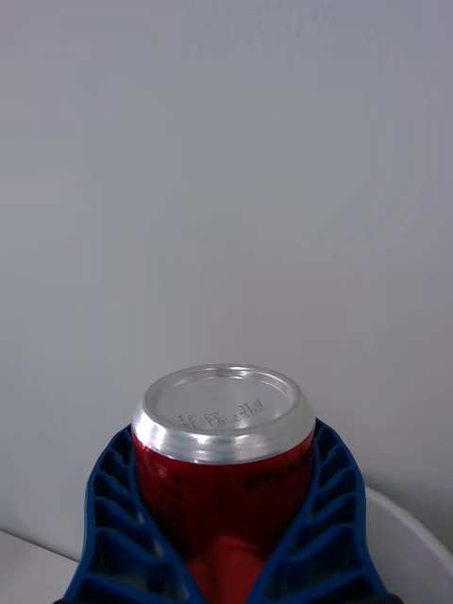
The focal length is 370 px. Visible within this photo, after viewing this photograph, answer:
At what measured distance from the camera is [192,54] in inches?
7.90

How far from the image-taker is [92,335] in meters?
0.321

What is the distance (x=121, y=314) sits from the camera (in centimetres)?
29.7

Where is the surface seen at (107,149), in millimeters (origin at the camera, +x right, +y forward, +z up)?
(-79, 246, 103)

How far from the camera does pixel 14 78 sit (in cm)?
25.6

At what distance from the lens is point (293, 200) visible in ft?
0.683

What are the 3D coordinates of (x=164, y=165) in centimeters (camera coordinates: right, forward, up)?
(-3.8, 23.2, 8.6)

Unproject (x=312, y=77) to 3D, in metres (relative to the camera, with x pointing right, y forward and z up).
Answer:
(0.043, 0.181, 0.111)

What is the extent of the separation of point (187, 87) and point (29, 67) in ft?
0.403

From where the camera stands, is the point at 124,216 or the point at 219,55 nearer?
the point at 219,55

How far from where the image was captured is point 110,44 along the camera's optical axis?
218 millimetres

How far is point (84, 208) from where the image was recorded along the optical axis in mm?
273

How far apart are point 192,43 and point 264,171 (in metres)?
0.078

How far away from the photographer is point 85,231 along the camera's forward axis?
28.1 cm

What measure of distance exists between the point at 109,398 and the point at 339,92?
303 mm

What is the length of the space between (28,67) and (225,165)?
6.20 inches

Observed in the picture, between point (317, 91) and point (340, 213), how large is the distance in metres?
0.062

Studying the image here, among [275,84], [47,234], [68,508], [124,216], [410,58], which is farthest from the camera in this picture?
[68,508]

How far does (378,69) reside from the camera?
0.169 m

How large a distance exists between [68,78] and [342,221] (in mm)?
198

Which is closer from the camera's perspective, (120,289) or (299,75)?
(299,75)

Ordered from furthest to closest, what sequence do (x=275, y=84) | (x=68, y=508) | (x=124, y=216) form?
(x=68, y=508), (x=124, y=216), (x=275, y=84)
